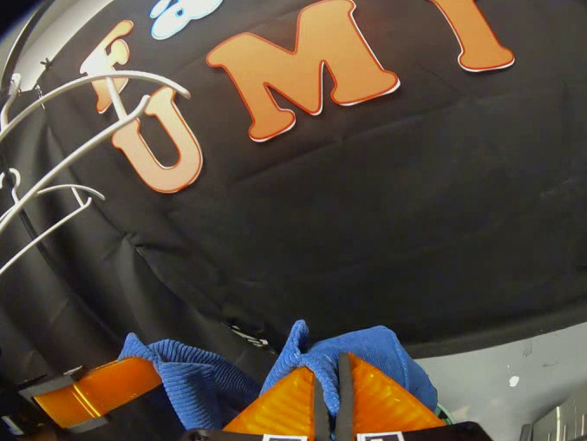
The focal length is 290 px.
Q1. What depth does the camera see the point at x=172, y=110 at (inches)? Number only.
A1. 25.0

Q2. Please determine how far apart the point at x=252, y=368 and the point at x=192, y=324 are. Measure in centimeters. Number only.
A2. 32.6

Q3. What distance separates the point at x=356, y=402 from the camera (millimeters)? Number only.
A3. 86

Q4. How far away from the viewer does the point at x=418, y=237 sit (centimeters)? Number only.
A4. 67.8

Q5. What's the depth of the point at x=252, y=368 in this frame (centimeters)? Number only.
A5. 99.6

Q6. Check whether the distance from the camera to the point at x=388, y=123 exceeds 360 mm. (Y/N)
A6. Y

